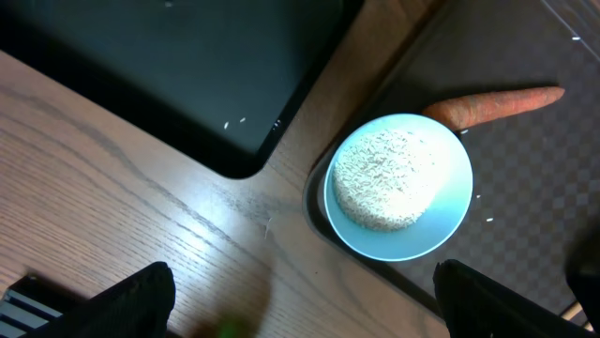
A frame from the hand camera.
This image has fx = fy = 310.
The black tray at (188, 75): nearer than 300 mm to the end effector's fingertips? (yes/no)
Yes.

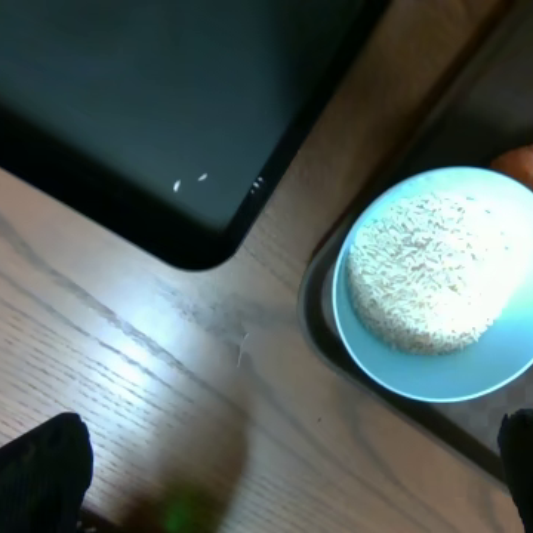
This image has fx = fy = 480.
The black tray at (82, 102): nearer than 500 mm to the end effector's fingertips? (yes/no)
Yes.

